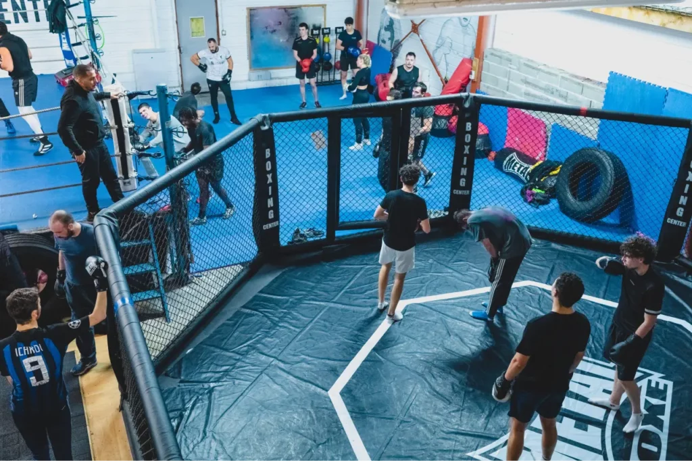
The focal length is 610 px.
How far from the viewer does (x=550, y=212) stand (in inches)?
357

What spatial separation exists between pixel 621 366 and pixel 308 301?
9.84 ft

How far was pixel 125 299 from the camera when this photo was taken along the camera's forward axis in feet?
11.3

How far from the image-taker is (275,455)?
14.6ft

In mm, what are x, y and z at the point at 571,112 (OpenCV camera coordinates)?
(2505, -1311, 6730)

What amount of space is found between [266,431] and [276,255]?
258 cm

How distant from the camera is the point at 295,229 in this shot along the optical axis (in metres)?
7.80

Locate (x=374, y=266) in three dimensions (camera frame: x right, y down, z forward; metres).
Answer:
(0.33, 0.41, 6.86)

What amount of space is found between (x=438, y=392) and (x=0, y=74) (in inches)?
514

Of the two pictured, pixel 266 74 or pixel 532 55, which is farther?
pixel 266 74

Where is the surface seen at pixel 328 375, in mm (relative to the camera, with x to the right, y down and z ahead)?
(-148, 1247, 5211)

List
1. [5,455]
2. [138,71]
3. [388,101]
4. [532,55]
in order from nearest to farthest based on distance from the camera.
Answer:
[5,455], [388,101], [532,55], [138,71]

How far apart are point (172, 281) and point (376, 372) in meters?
2.52

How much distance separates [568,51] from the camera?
9.73m

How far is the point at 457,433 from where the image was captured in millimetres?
4652

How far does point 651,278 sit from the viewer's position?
4086mm

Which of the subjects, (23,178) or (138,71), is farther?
(138,71)

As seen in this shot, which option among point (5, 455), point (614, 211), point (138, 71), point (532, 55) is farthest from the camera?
point (138, 71)

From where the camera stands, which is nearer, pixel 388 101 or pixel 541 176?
pixel 388 101

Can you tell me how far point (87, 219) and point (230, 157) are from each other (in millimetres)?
3363

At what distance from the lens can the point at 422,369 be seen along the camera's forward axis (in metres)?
5.30

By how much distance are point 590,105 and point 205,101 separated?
29.2 feet

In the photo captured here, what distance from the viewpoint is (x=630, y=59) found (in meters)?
8.62
